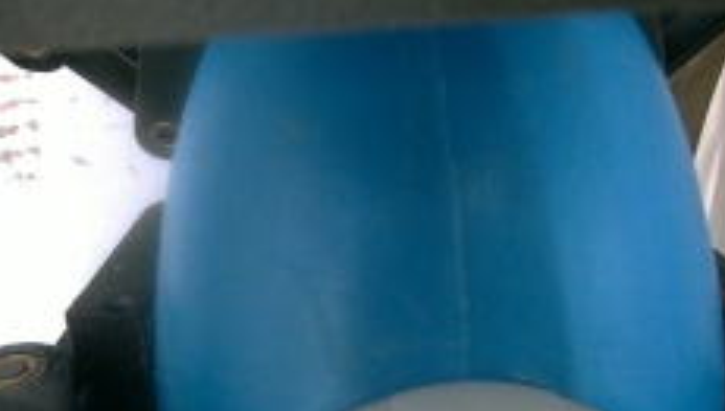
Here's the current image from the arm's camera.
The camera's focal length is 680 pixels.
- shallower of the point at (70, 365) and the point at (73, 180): the point at (70, 365)
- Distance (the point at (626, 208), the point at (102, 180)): 27.5 centimetres
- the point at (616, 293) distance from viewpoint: 6.7 centimetres
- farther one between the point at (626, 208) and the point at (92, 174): the point at (92, 174)
